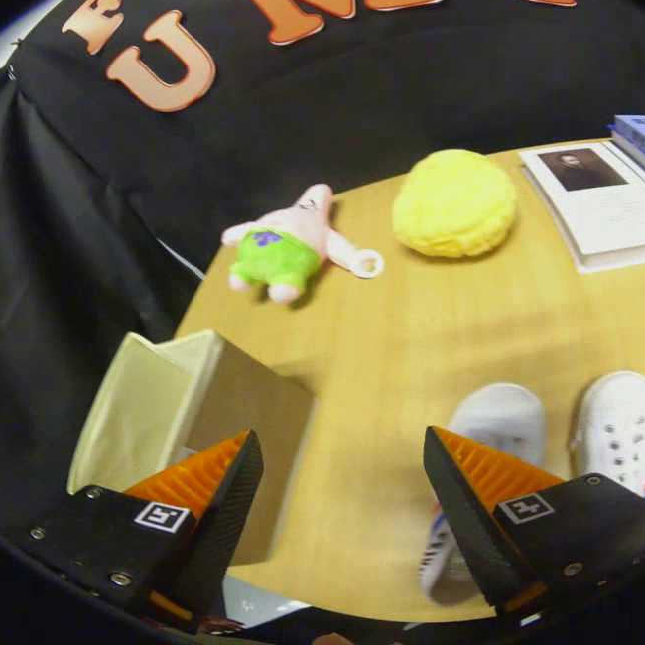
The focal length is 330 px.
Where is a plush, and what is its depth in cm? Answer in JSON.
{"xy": [286, 244], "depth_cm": 44.6}
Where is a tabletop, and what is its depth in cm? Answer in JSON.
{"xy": [410, 347], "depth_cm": 35.5}
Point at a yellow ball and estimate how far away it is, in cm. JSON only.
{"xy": [455, 203], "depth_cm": 32.1}
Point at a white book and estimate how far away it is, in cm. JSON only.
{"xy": [604, 203], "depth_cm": 28.5}
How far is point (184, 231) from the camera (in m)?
0.973
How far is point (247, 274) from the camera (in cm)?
47.4
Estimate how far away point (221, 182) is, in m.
0.800
